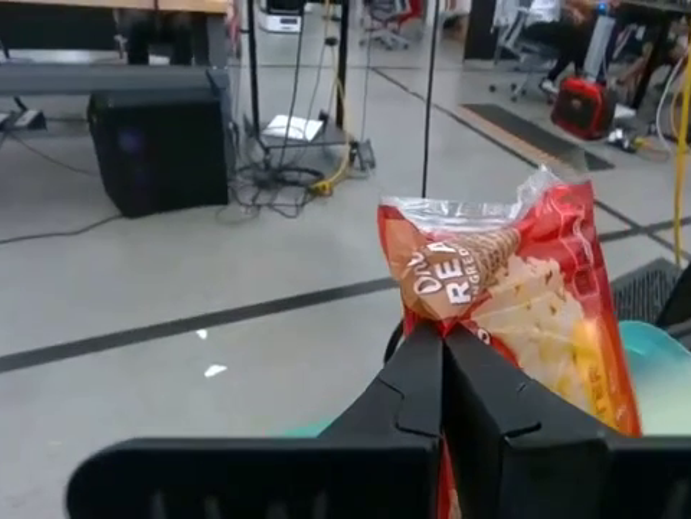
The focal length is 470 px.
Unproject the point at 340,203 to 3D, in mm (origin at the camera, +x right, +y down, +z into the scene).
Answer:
(-18, -279, 2375)

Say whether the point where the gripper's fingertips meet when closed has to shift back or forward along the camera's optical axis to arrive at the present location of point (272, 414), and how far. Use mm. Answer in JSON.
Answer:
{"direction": "forward", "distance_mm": 1197}

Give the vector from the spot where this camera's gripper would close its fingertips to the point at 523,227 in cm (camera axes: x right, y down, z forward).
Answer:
(2.9, -2.9, 1.9)

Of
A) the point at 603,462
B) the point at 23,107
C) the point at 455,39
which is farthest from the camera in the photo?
the point at 455,39

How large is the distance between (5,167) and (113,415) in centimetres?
179.6

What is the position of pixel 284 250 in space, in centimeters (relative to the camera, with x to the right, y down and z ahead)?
(-25.1, -3.9, 200.4)

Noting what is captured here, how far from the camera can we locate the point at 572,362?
0.127 m

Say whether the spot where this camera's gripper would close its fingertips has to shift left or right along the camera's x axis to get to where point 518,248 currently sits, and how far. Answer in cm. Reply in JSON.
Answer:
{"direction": "right", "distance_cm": 2.7}

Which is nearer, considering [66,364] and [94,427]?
[94,427]

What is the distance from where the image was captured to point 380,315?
5.492ft

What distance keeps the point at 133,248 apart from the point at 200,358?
0.720 m

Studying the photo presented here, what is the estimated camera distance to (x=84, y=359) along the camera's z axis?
4.789ft

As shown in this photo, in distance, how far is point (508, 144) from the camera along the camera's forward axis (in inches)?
128.01

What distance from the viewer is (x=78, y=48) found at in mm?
2329

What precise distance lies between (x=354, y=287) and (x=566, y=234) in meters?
1.677

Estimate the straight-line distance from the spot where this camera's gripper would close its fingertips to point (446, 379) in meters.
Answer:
0.025

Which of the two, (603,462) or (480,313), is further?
(480,313)

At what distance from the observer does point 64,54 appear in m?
2.334

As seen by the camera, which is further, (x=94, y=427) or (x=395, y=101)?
(x=395, y=101)

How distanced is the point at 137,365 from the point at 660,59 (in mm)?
4381

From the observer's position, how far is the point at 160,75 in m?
2.068

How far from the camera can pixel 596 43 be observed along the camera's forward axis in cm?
365.2

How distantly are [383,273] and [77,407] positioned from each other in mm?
1102

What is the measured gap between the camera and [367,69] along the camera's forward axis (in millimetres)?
4775

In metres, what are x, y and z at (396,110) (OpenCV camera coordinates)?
(0.421, -1.205, 3.763)

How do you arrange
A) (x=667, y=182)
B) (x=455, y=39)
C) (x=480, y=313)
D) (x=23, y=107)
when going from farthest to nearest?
(x=455, y=39), (x=667, y=182), (x=23, y=107), (x=480, y=313)

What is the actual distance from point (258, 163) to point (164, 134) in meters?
0.587
